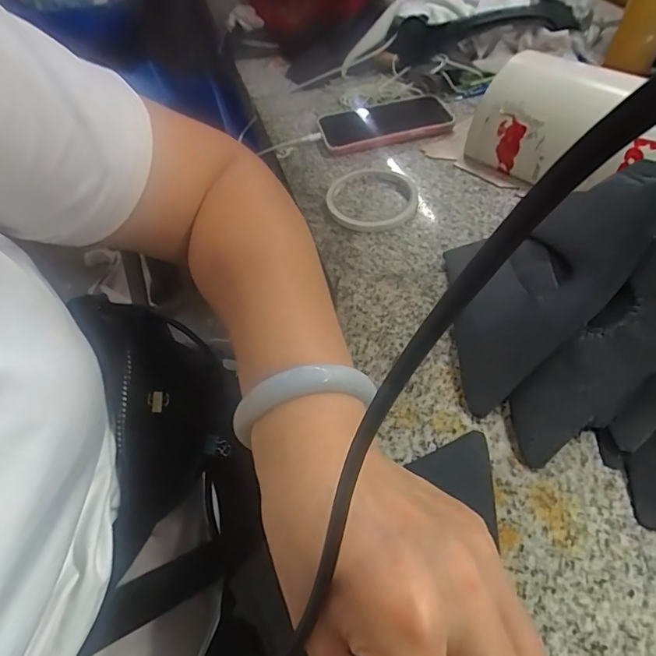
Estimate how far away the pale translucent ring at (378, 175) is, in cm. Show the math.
Edges: (325, 200), (418, 200)
Physical span ≈ 9.3 cm
Span in pixels = 418 − 325 = 93 px
Focal length ≈ 460 px
Depth = focal length × physical span ÷ span in pixels = 460 × 9.3 ÷ 93 = 46.0 cm
